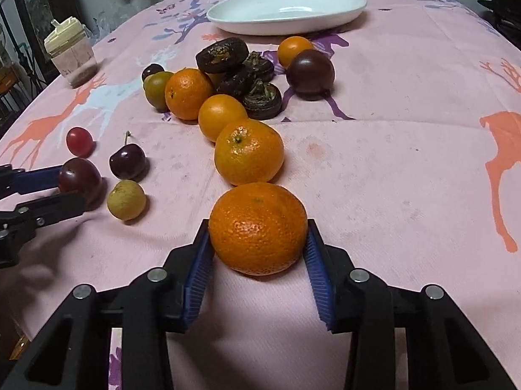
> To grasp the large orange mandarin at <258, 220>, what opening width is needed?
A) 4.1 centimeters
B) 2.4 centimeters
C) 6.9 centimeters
A
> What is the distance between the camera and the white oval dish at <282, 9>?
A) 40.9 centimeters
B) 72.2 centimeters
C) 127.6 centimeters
A
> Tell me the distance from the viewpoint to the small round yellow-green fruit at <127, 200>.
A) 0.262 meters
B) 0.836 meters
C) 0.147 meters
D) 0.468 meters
C
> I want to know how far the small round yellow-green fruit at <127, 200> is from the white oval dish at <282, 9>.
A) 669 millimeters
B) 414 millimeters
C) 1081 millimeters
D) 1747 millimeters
B
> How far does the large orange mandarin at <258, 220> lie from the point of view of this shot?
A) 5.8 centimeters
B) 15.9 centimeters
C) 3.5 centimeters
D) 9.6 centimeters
D
